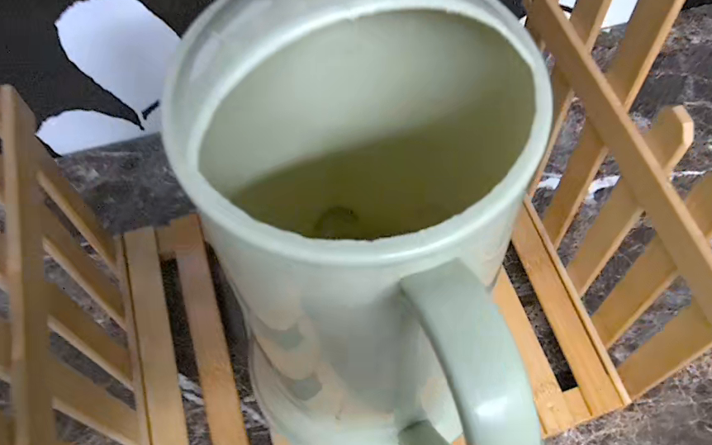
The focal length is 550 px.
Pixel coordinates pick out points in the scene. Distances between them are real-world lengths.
* **the spot at x=136, y=106 distance from the spot at x=682, y=234:** 39.4cm
* **range to the spot at x=628, y=381:** 31.7cm
* **farthest of the spot at x=165, y=350 and the spot at x=500, y=353:** the spot at x=165, y=350
